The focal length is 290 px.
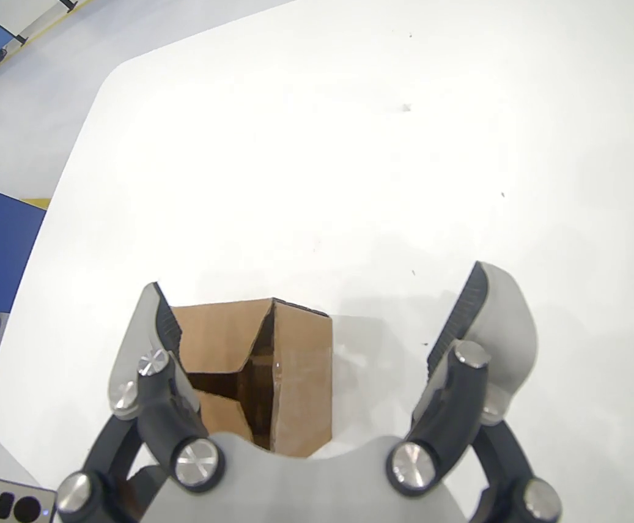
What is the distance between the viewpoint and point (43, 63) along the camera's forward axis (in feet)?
8.948

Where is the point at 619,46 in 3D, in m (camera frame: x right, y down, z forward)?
(0.213, -0.151, 0.201)

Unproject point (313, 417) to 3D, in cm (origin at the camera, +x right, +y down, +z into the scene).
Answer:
(0.0, 9.3, 17.2)

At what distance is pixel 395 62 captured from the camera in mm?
265

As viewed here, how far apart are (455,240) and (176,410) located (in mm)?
191

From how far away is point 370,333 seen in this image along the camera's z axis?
0.660 ft

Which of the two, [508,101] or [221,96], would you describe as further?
[221,96]

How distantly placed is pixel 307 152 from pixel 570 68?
0.200 meters

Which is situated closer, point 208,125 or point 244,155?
point 244,155

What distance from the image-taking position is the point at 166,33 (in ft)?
6.172

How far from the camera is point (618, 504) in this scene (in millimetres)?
133

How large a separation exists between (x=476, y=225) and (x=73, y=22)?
4.463 metres

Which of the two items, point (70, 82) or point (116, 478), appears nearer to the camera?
point (116, 478)

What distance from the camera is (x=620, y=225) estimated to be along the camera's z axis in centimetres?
17.1

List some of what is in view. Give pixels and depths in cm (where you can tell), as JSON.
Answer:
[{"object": "carton", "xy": [294, 378]}, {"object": "tabletop", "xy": [361, 141], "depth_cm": 25.2}]

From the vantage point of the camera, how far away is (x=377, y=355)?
0.195m

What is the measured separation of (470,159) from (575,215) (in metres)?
0.072

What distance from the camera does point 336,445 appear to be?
186 mm
